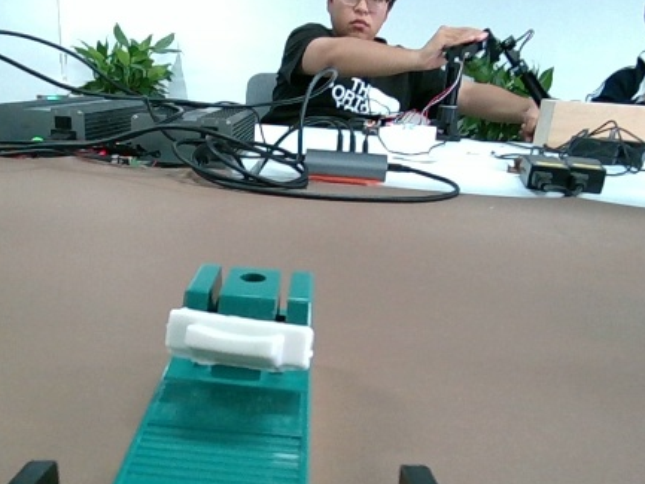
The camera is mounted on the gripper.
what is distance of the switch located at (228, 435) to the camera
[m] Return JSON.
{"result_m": 0.139}
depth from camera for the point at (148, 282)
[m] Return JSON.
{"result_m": 0.313}
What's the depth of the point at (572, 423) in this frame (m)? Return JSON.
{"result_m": 0.216}
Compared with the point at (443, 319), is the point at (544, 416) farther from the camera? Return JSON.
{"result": false}
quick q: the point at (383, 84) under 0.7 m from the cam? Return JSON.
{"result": false}
